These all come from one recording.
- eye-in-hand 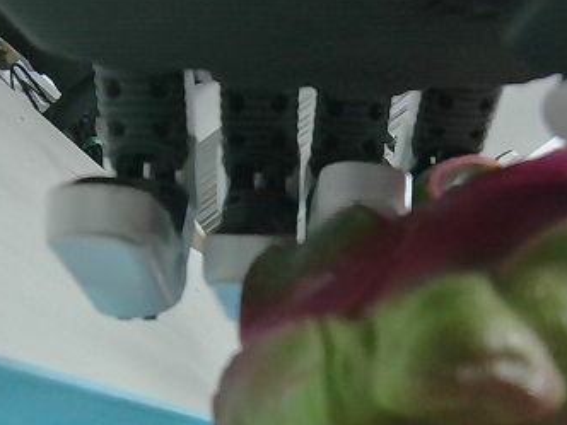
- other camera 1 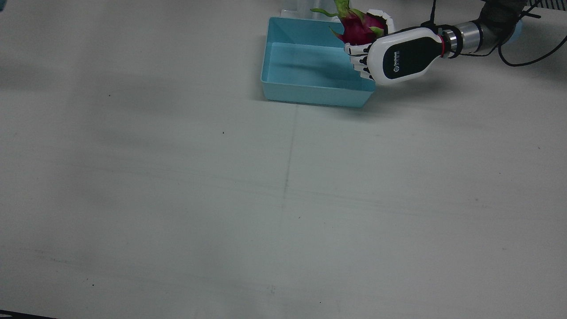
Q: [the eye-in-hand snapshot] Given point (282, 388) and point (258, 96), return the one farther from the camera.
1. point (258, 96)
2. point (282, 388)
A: 1
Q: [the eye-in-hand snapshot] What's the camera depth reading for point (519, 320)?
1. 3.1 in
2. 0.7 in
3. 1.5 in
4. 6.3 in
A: 1
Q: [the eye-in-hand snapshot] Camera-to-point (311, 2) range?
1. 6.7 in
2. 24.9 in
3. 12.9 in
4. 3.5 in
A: 4
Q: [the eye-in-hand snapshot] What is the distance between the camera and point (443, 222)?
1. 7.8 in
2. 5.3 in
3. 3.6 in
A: 3
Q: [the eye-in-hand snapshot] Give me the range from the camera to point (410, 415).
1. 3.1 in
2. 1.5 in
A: 1
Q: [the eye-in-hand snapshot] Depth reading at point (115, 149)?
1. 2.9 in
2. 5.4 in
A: 2
